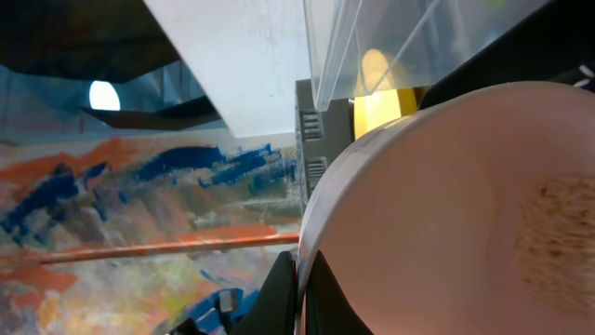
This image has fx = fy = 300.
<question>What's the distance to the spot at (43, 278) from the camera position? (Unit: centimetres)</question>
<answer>roughly 117.9 cm</answer>
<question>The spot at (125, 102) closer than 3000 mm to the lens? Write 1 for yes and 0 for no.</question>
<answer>1</answer>
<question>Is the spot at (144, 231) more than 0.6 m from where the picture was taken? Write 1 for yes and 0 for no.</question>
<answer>1</answer>
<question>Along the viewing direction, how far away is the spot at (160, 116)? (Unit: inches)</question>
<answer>roughly 48.0 in</answer>
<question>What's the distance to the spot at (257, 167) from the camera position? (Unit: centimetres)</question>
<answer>roughly 122.9 cm</answer>
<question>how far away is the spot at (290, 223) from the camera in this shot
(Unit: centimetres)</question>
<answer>roughly 117.3 cm</answer>
